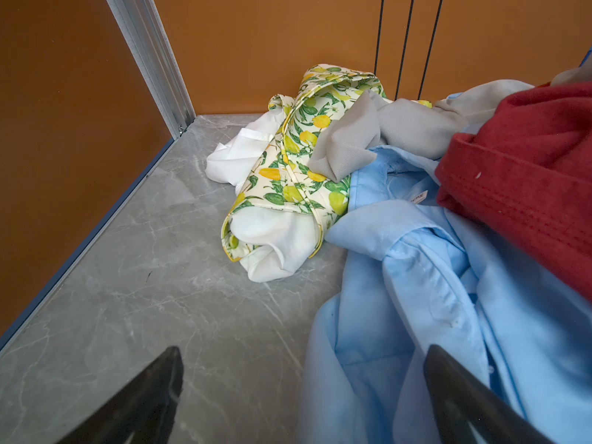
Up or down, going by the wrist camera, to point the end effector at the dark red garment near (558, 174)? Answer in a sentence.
Aiming the end effector at the dark red garment near (558, 174) requires, in the camera image, a move up.

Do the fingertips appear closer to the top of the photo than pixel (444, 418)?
Yes.

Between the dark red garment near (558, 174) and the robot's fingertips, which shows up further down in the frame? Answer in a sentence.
In the frame, the robot's fingertips appear further down.

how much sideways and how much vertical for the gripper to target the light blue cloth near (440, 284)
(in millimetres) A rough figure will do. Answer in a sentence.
To center the light blue cloth on the tool axis, the gripper moves 66 mm right and 7 mm up.

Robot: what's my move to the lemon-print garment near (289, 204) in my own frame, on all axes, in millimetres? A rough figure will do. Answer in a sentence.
To bring the fingertips to the lemon-print garment near (289, 204), the gripper must move 11 mm left, 3 mm up and 132 mm forward.

